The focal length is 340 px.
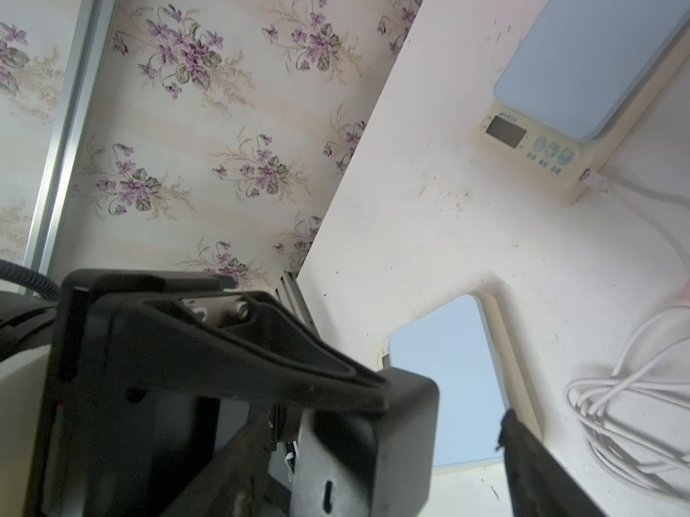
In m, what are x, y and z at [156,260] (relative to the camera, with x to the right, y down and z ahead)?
(-0.339, 0.003, 0.660)

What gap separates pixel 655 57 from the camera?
215 millimetres

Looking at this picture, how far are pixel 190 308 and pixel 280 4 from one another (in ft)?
1.882

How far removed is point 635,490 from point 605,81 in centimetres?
26.8

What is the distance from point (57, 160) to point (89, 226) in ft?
0.384

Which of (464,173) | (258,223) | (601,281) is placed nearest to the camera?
(601,281)

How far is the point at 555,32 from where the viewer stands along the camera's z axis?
282 mm

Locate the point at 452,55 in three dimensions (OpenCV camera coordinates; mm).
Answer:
(149, -260, 446)

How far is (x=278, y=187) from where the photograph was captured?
26.51 inches

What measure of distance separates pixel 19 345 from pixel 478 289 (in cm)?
32.2

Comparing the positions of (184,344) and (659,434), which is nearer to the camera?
(184,344)

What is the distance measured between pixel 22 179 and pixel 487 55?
0.660 m

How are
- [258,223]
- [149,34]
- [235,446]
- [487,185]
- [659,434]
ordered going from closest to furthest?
[235,446] → [659,434] → [487,185] → [149,34] → [258,223]

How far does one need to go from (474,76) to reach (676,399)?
0.363m

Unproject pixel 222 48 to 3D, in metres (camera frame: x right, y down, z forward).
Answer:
(-0.186, -0.304, 0.539)

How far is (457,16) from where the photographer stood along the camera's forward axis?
45.5 centimetres

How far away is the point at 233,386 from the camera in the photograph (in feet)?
0.338

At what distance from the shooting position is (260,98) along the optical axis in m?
0.590

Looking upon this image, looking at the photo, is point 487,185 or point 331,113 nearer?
point 487,185

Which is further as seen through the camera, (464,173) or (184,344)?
(464,173)

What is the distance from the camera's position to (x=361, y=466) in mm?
97

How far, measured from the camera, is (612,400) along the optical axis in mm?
225

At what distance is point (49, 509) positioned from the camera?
0.113 meters
